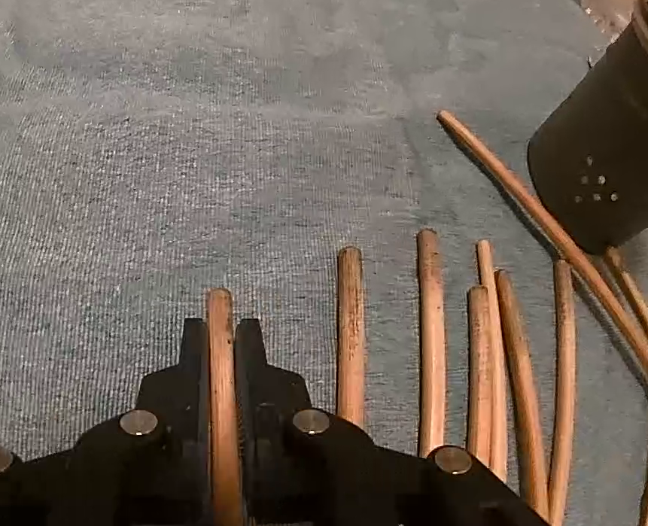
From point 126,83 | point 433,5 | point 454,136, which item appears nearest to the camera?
point 126,83

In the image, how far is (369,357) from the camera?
0.14 metres

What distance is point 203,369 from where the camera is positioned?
0.10 metres

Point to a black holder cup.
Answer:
(637, 143)

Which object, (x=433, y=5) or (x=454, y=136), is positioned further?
(x=433, y=5)

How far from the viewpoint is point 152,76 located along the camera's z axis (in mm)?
157

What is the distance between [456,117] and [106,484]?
0.657 feet

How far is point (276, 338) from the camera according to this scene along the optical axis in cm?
13.5

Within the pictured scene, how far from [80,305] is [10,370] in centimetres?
2.9

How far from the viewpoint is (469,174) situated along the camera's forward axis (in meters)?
0.19

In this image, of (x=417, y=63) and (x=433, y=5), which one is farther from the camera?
(x=433, y=5)

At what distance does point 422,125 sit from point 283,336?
0.372 feet

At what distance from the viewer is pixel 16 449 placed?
9.6 cm

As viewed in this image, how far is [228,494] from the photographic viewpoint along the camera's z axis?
0.352ft

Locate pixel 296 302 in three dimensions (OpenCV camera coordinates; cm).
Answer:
(-0.8, 1.2, 14.2)

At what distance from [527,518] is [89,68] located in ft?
0.62

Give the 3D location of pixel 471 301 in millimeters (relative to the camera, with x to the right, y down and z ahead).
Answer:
(55, 15, 164)

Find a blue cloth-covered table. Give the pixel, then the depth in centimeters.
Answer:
(102, 120), 14.2 centimeters

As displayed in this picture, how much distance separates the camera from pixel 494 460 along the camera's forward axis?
140mm
